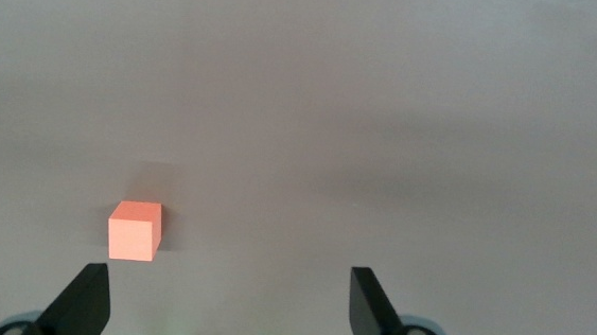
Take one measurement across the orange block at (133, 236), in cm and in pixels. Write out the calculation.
Real size ≈ 8.1 cm
Edges: (133, 259), (135, 201)
Size in pixels = sqrt((135 - 133)^2 + (259 - 201)^2) = 58 px
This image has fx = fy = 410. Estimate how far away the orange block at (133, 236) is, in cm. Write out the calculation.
Depth = focal length * real size / size in pixels = 410 * 8.1 / 58 = 57.3 cm
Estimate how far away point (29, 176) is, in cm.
60.5
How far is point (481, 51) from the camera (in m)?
0.566
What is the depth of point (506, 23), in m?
0.556
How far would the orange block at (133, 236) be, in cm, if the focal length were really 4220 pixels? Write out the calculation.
Depth = focal length * real size / size in pixels = 4220 * 8.1 / 58 = 589.3 cm
